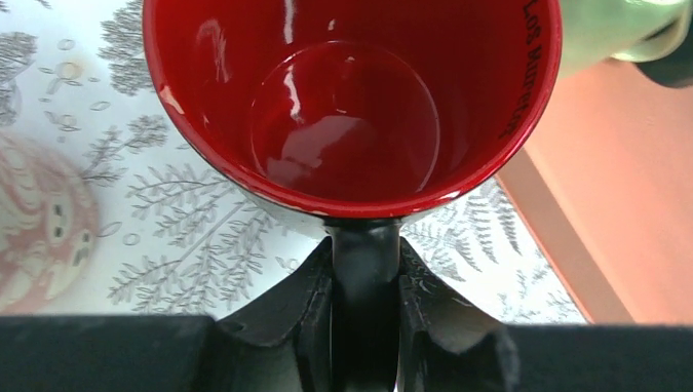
From the viewpoint of this shot, is the point at (x=322, y=182) under 9 cm away?
nope
Can you tell how far the point at (x=199, y=84) is from the camera? Roughly is fine.
12 cm
From where the camera sits, does the point at (x=639, y=145) lie nearer than the point at (x=306, y=292)?
nope
ok so the point at (x=407, y=209) and the point at (x=582, y=174), which one is further away from the camera in this shot
the point at (x=582, y=174)
At what distance from the camera does the point at (x=330, y=110) appear? Roughly is fine.
16 cm
